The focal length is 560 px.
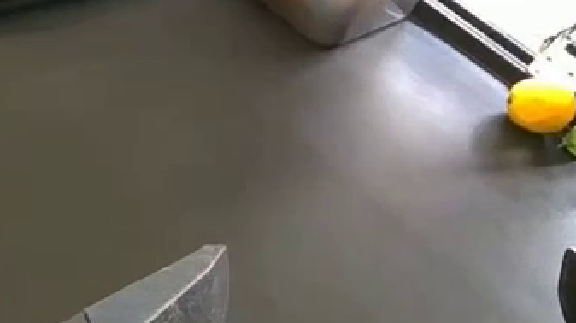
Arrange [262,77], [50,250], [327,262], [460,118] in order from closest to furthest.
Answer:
[50,250]
[327,262]
[262,77]
[460,118]

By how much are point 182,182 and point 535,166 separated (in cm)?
32.5

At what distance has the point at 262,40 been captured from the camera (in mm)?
470

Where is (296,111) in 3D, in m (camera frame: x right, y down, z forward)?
(0.007, -0.037, 0.416)

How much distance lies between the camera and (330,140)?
1.337 feet

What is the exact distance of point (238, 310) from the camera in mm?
283

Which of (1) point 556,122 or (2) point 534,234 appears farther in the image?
(1) point 556,122

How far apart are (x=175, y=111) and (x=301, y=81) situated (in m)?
0.119

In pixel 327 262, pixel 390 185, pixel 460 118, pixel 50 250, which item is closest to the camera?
pixel 50 250

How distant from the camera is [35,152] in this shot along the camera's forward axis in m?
0.310

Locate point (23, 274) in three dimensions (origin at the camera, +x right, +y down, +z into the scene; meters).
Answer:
(-0.120, 0.052, 0.260)

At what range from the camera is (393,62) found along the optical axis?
523 mm

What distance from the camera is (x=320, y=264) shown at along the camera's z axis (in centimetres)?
32.2

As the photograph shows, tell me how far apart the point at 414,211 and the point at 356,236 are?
61 millimetres

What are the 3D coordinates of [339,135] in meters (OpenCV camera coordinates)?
(0.039, -0.019, 0.414)

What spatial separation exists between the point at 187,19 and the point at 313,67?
0.108 meters

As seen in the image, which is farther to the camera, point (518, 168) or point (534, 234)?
point (518, 168)

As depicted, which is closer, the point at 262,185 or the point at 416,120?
the point at 262,185

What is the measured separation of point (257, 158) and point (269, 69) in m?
0.104

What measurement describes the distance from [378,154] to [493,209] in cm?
10.0

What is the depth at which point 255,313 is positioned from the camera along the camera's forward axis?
0.936 feet

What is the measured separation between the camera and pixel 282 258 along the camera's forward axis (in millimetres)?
316

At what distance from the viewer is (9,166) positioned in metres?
0.299
